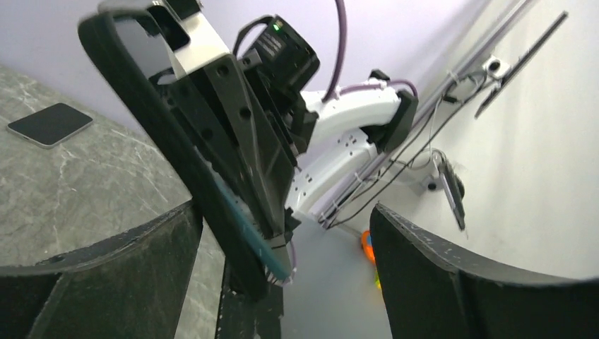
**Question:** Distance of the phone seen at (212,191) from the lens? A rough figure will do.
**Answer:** about 12 centimeters

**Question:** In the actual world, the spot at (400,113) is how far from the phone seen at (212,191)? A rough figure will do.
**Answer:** about 42 centimeters

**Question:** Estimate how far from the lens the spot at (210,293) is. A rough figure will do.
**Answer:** about 50 centimeters

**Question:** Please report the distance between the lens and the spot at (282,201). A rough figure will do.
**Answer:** about 21 centimeters

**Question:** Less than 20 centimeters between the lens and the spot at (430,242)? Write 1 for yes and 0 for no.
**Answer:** 1

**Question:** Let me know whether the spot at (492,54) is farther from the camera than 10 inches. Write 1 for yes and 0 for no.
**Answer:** 1

